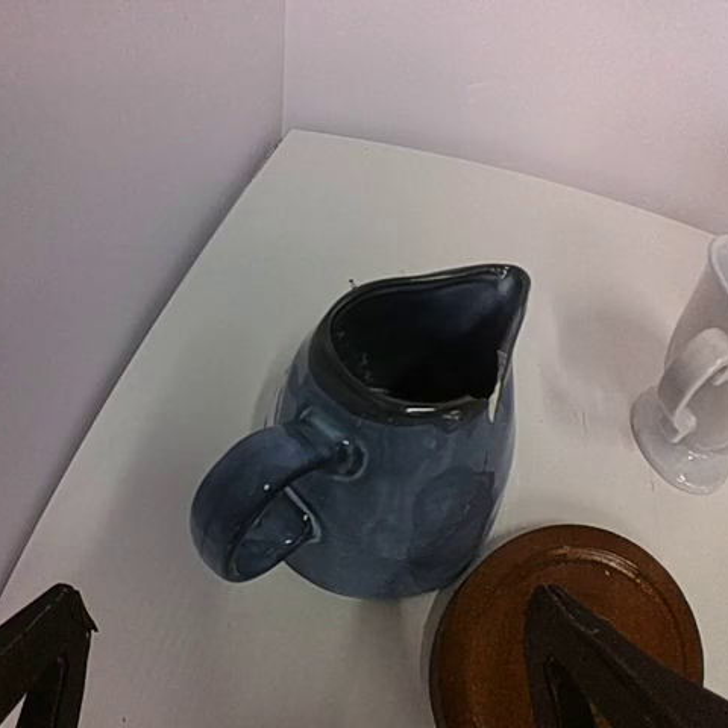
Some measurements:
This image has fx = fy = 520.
Measured from the brown saucer at (489, 643), is the dark blue mug up or down in the camera frame?
up
OK, so which way does the brown saucer at (489, 643) need to be slid to line up with the gripper, left or right in this view?
left
Tell me: left or right, which way does the dark blue mug have to move in this photo to be in line with the gripper?
left
